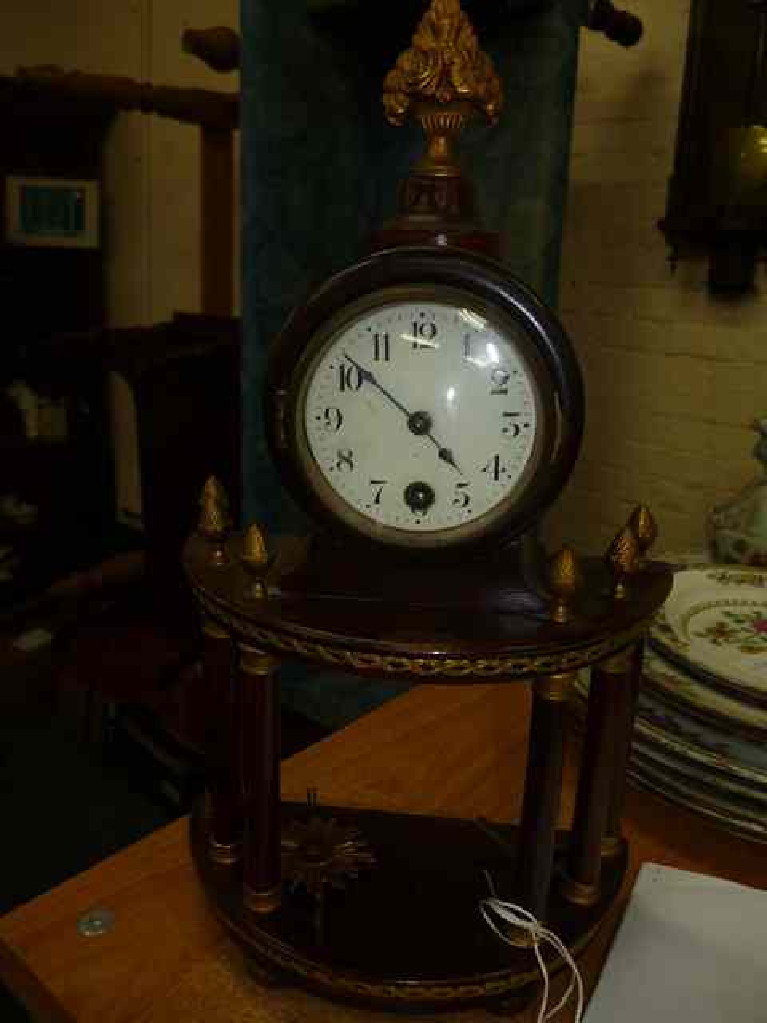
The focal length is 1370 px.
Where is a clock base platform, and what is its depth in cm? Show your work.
Location: (395, 910)
Edges: (206, 891), (596, 929)
Span in the image = sqrt((596 - 206)^2 + (929 - 891)^2) = 392 px
True span: about 16.3 cm
Distance = focal length * true span / span in the image = 1370 * 16.3 / 392 = 57.0 cm
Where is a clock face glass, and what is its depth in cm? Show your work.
Location: (421, 416)
Edges: (398, 541), (443, 288)
Span in the image = sqrt((443 - 398)^2 + (541 - 288)^2) = 257 px
True span: about 10.0 cm
Distance = focal length * true span / span in the image = 1370 * 10.0 / 257 = 53.3 cm
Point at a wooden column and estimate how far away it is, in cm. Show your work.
Location: (259, 780)
Edges: (256, 649), (262, 911)
Span in the image = sqrt((262 - 256)^2 + (911 - 649)^2) = 262 px
True span: about 10.4 cm
Distance = focal length * true span / span in the image = 1370 * 10.4 / 262 = 54.4 cm
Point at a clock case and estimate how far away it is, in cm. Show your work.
Location: (468, 557)
Edges: (424, 601), (433, 246)
Span in the image = sqrt((433 - 424)^2 + (601 - 246)^2) = 355 px
True span: about 13.8 cm
Distance = focal length * true span / span in the image = 1370 * 13.8 / 355 = 53.3 cm
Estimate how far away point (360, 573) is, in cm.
53.7
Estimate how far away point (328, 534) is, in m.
0.552
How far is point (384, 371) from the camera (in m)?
0.534
